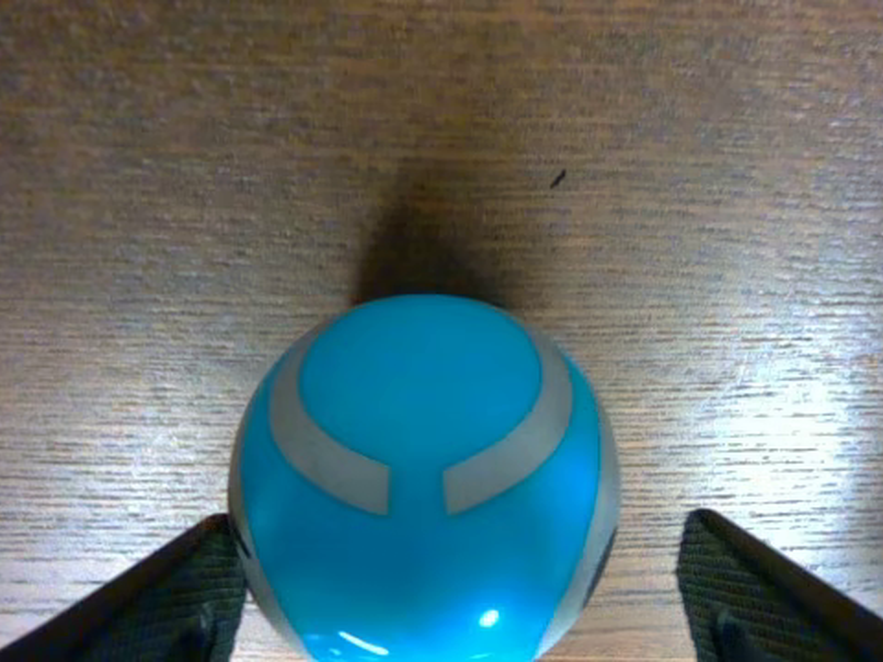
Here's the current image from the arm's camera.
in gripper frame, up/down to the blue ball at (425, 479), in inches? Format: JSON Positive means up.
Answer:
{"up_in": 0.9}
